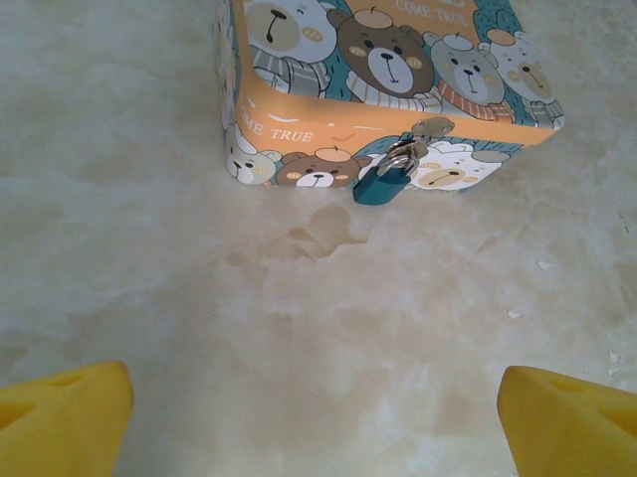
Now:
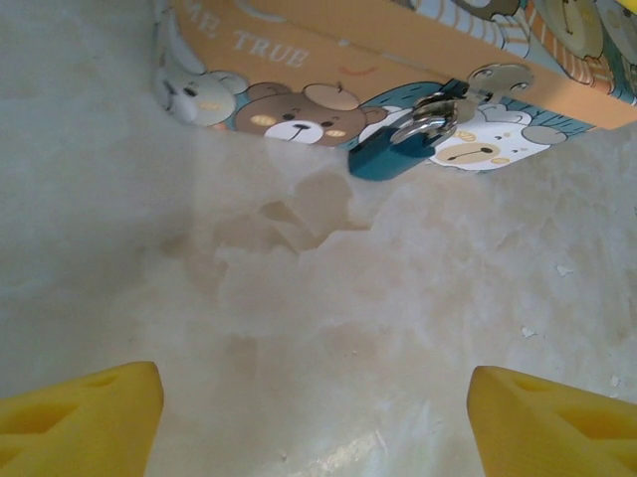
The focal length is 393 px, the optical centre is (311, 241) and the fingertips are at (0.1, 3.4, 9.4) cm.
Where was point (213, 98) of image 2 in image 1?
[262, 166]
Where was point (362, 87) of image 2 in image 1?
[349, 146]
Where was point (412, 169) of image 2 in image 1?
[399, 194]
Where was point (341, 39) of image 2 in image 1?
[329, 122]
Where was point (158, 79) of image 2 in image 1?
[230, 160]
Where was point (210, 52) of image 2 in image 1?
[259, 141]
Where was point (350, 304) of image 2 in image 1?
[356, 293]
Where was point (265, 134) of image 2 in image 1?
[296, 184]
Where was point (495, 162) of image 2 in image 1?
[466, 181]
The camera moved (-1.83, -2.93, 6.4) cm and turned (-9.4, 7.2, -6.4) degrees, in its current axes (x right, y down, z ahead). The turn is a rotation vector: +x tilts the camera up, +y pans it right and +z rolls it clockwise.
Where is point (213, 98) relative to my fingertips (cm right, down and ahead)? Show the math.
Same point in image 1: (262, 166)
Lens distortion: small
With the camera's turn undone = (262, 166) rotated by (9.4, -7.2, 6.4) degrees = (220, 85)
Disparity in y = 85 − 98 = -13 px
Pixels from centre = 85 − 241 = -156 px
Depth = (focal length × move down − pixels from centre × move ahead) ÷ disparity = (393 × (-2.93) − (-156) × 6.4) ÷ (-13) = (-1151.49 − (-998.4)) ÷ (-13) = -153.09 ÷ (-13) = 11.8 cm
Right of the camera = (x − centre x) × depth ÷ focal length = (213 − 311) × 11.8 ÷ 393 = -2.9 cm
Down from the camera = (y − centre y) × depth ÷ focal length = (98 − 241) × 11.8 ÷ 393 = -4.3 cm
Offset = (right, down, depth) − fingertips = (-2.9, -4.3, 11.8) − (0.1, 3.4, 9.4) = (-3.0, -7.7, 2.4) cm
Between the fingers? no
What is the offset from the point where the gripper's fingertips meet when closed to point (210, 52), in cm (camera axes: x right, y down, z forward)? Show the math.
Same point in image 1: (259, 141)
Lens distortion: small
With the camera's turn undone = (259, 141) rotated by (9.4, -7.2, 6.4) degrees = (219, 57)
Disparity in x = 219 − 210 = 9 px, too small to triangulate
Depth ≈ 9.7 cm
Right of the camera = (x − centre x) × depth ÷ focal length = (210 − 311) × 9.7 ÷ 393 = -2.5 cm
Down from the camera = (y − centre y) × depth ÷ focal length = (52 − 241) × 9.7 ÷ 393 = -4.7 cm
Offset = (right, down, depth) − fingertips = (-2.5, -4.7, 9.7) − (0.1, 3.4, 9.4) = (-2.6, -8.1, 0.3) cm
Between the fingers? no
